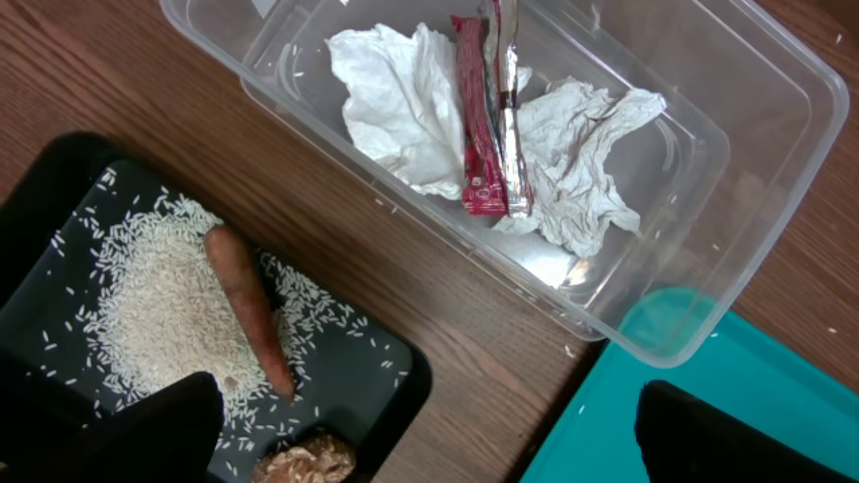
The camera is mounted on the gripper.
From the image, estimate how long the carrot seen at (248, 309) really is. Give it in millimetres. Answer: 119mm
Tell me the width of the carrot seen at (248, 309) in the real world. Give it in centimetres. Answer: 2.2cm
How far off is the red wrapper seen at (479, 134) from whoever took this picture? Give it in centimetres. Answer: 26.2cm
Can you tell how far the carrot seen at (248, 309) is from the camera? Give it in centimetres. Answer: 27.8cm
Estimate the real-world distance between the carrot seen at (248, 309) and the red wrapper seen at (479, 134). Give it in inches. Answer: 7.2in
